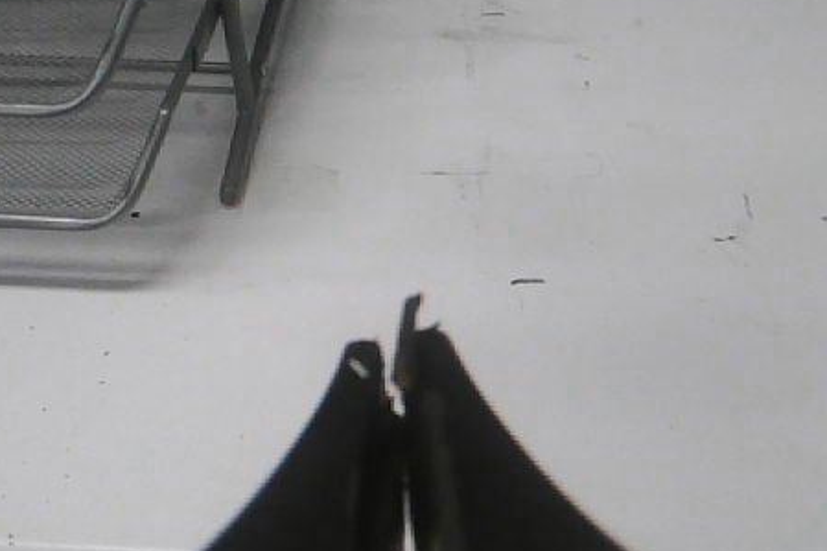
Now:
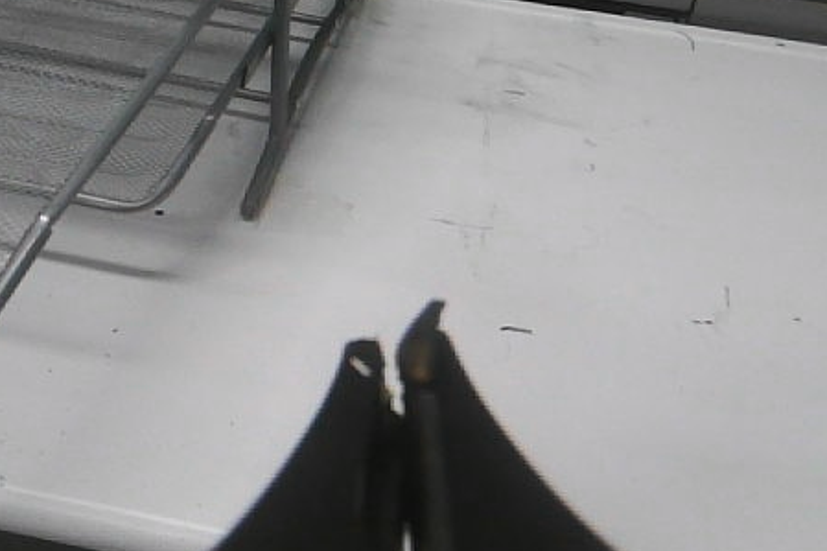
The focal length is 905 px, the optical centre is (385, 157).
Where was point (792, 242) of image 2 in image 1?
[810, 131]
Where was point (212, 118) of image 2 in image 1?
[167, 112]
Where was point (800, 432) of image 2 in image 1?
out of view
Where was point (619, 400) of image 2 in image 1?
[646, 342]
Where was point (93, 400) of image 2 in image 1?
[93, 435]
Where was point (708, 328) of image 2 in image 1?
[730, 245]
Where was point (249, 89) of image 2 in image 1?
[209, 63]
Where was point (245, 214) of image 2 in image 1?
[226, 202]
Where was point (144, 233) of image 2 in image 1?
[121, 241]
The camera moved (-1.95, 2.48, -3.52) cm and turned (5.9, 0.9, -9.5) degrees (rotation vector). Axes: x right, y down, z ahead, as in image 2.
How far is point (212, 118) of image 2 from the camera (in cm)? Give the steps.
Match in image 1: (167, 112)
Lens distortion: small
Without the rotation = (167, 112) rotated by (-5.9, -0.9, 9.5) degrees = (155, 168)
Parallax in x = 155 - 212 = -57 px
Pixels from centre = 155 - 385 = -230 px
Depth = (focal length · move right - pixels from centre · move ahead) / parallax = (905 · (-1.95) - (-230) · (-3.52)) / (-57) = (-1764.75 - 809.6) / (-57) = -2574.35 / (-57) = 45.2 cm
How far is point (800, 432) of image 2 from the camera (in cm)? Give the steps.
Match in image 1: out of view, so can't triangulate
Depth by eye ≈ 41.0 cm
